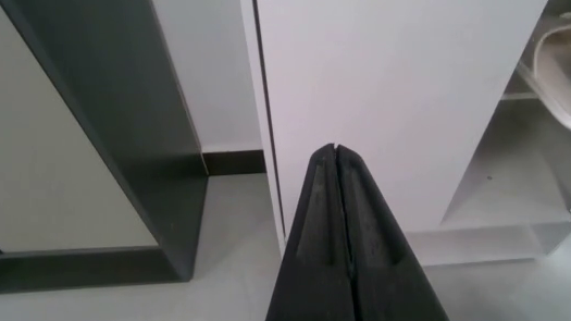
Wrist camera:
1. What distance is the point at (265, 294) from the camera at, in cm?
Roughly 66.5 centimeters
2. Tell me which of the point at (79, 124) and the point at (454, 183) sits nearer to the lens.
The point at (79, 124)
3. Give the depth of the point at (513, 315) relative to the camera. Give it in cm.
Roughly 61.8 centimeters
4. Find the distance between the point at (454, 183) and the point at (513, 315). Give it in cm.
Roughly 33.7 centimeters
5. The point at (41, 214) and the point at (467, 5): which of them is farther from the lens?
The point at (41, 214)
